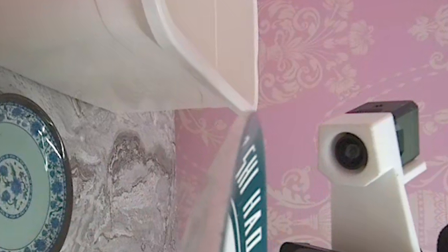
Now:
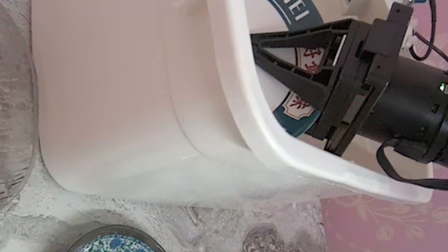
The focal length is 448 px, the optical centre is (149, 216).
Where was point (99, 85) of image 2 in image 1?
out of view
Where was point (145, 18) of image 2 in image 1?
out of view
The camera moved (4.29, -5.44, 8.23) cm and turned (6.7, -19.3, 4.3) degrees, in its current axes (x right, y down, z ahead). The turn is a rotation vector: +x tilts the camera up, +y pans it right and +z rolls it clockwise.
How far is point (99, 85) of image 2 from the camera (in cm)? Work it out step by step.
Match in image 1: out of view, so can't triangulate
Depth ≈ 26.4 cm
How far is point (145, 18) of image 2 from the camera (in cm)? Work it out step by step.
Match in image 1: out of view, so can't triangulate
Depth ≈ 23.2 cm
